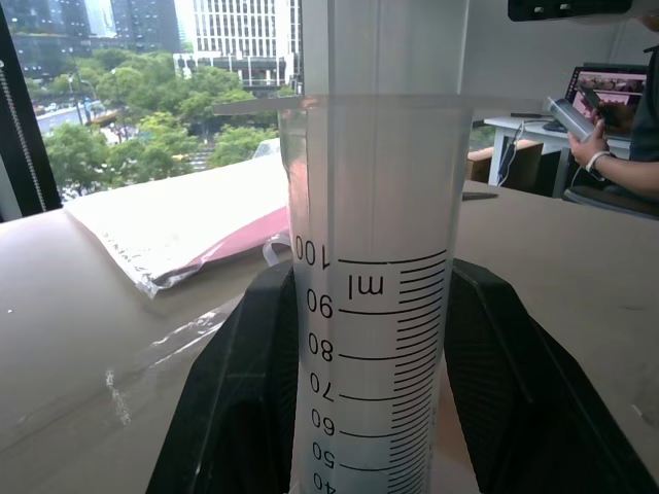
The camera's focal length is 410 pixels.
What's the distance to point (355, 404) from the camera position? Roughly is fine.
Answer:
Roughly 0.08 metres.
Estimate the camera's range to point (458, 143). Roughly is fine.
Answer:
It's about 0.07 metres away.
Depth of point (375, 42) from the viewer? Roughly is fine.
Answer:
Maybe 0.07 metres.
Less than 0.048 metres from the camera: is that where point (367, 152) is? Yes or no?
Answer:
no
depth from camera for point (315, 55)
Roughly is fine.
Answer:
0.07 metres.
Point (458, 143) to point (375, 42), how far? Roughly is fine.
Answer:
About 0.02 metres, straight-line.
